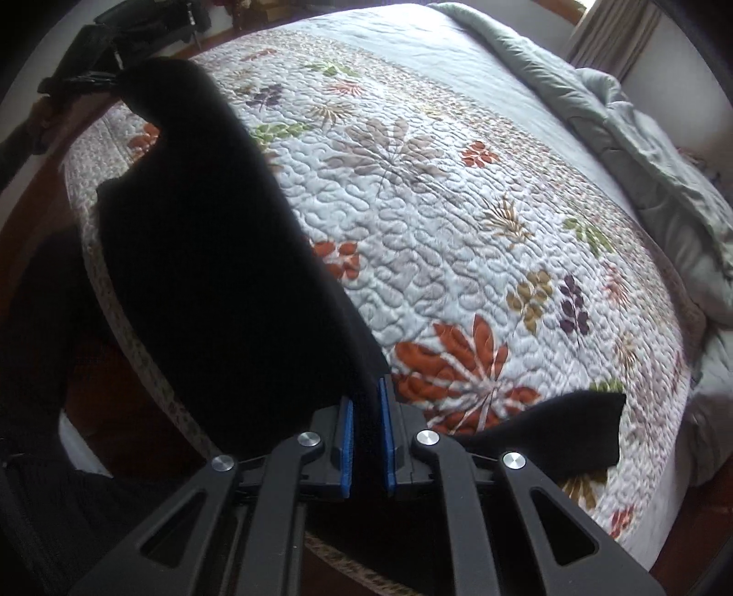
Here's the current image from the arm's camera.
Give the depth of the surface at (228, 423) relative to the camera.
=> About 22.9 centimetres
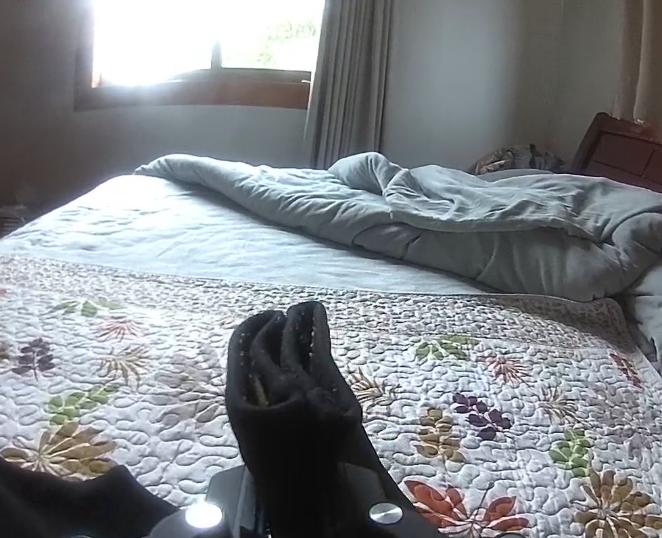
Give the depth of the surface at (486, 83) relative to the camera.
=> About 195.2 centimetres
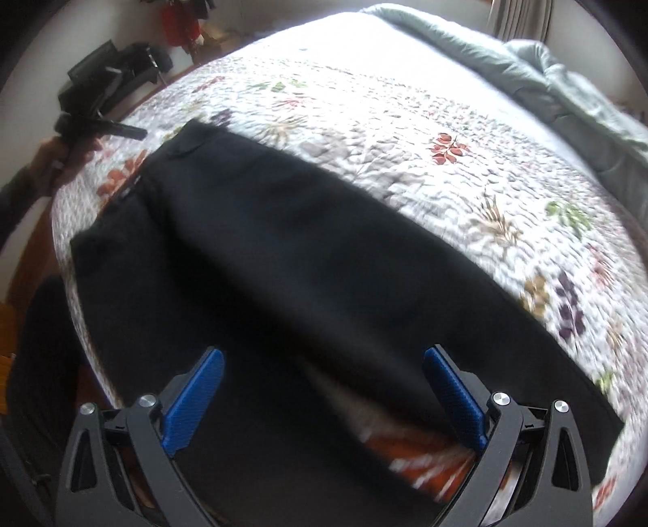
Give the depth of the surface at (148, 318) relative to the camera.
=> About 21.8 centimetres
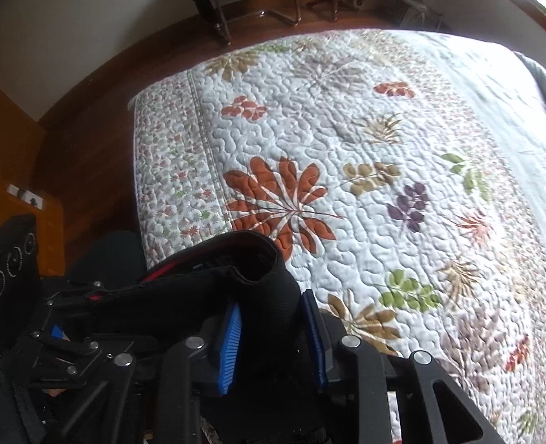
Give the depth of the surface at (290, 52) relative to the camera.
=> About 47.2 centimetres
